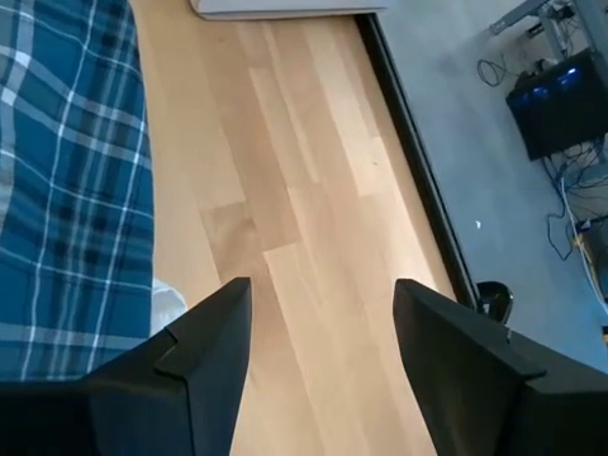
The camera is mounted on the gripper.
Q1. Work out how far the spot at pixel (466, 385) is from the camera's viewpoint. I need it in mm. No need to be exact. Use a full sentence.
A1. The picture puts the spot at pixel (466, 385) at a depth of 74 millimetres.

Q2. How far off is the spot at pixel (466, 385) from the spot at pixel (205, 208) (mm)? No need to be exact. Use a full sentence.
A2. The distance from the spot at pixel (205, 208) to the spot at pixel (466, 385) is 311 millimetres.

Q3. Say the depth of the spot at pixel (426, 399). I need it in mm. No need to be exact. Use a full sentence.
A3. The camera depth at the spot at pixel (426, 399) is 90 millimetres.

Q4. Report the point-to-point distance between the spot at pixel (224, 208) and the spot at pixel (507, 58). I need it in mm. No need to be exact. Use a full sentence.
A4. Going straight from the spot at pixel (224, 208) to the spot at pixel (507, 58) covers 3327 millimetres.

